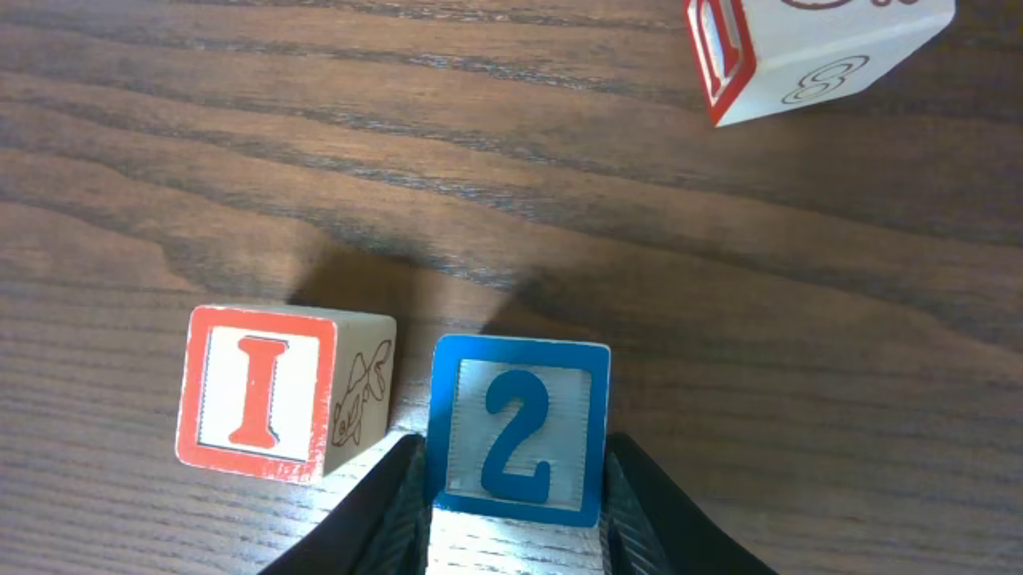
1. In the camera's view, should the gripper head left or right to get from the block at (x=290, y=364) to the cube at (x=790, y=53)?
right
2. If the cube at (x=790, y=53) started tipping sideways toward the block at (x=290, y=364), which side of the cube at (x=790, y=53), left or right as the camera sees it, would need a brace?
left
3. Suppose the image is a map with north at the top. Is the cube at (x=790, y=53) north of the block at (x=290, y=364)?
yes
4. Suppose a haze effect is added that grows stronger toward the top of the picture; which of the block at (x=290, y=364) or the cube at (x=790, y=53) looks hazier?
the cube
